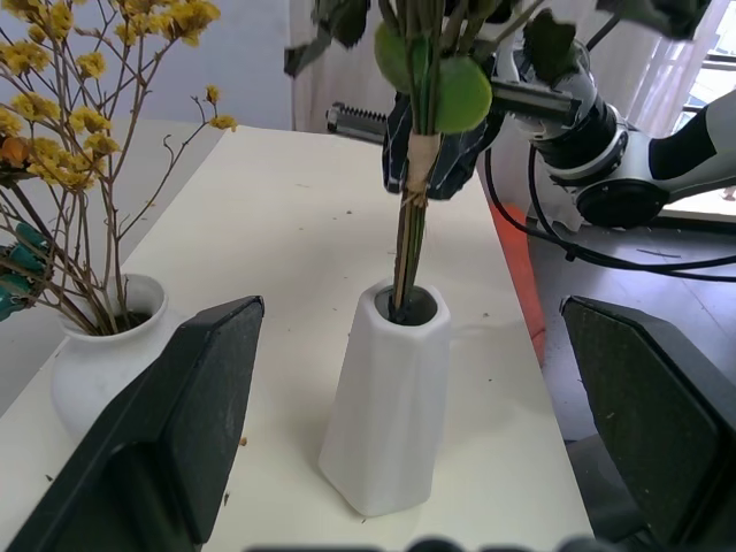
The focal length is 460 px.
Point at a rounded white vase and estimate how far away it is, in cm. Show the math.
Position in the image: (386, 416)
Endpoints: (337, 389), (444, 410)
Span in pixels = √((444 - 337)² + (410 - 389)²) = 109 px
Real span ≈ 5.5 cm
Distance = focal length · real span / span in pixels = 460 · 5.5 / 109 = 23.2 cm
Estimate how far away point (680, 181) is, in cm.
35.2
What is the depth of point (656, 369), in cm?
7.1
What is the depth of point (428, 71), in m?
0.134
